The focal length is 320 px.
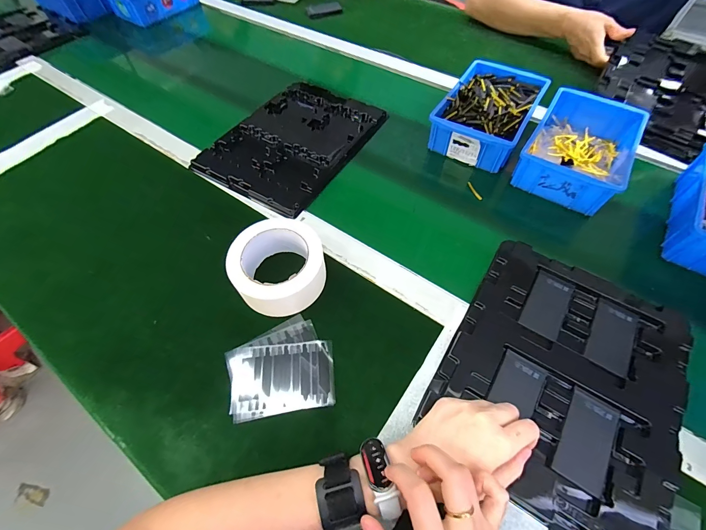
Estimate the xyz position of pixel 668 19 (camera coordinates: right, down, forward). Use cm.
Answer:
(73.2, -57.1, 73.8)

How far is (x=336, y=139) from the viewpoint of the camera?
56.0 centimetres

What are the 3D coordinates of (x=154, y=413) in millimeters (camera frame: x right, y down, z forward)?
(-213, 158, 340)

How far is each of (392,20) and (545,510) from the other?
1.017m

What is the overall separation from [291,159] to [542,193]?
40.0 cm

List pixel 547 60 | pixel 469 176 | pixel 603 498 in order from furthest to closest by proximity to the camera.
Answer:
pixel 547 60 → pixel 469 176 → pixel 603 498

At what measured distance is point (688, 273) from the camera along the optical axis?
0.427 metres

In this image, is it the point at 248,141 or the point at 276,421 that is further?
the point at 248,141

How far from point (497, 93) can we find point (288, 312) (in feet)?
1.622

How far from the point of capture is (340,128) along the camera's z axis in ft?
1.898

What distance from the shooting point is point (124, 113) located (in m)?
0.622

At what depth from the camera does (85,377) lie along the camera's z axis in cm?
36.4

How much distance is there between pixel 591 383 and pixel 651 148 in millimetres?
481

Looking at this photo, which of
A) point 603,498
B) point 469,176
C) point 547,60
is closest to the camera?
point 603,498

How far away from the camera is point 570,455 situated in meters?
0.303

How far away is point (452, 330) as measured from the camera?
0.377 metres

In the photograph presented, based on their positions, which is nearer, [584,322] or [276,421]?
[276,421]

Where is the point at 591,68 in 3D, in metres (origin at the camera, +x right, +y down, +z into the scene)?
(0.488, -0.402, 0.651)

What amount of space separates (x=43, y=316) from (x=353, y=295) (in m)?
0.400

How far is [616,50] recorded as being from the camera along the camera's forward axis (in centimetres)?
62.7

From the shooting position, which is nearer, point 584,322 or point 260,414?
point 260,414

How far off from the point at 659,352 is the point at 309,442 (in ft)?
1.280

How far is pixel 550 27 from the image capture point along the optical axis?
2.274ft
